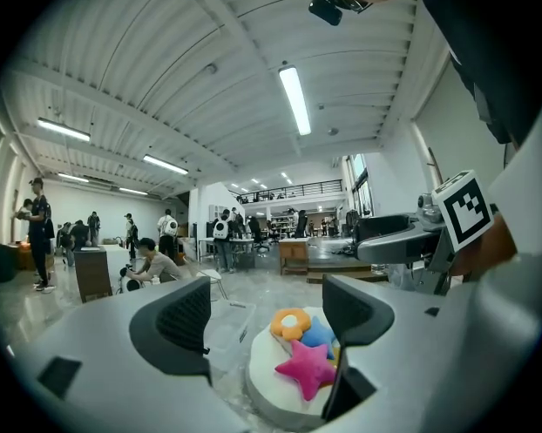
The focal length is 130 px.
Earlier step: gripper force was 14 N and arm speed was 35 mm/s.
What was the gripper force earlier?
The gripper force was 14 N.

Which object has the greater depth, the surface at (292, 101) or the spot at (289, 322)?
The surface at (292, 101).

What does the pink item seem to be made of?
It seems to be made of soft, stuffed fabric.

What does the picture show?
A gripper's two dark-padded jaws are near colourful plush shapes on a pale round surface, in a large white hall with several people in the background.

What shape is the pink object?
The pink object is shaped like a star.

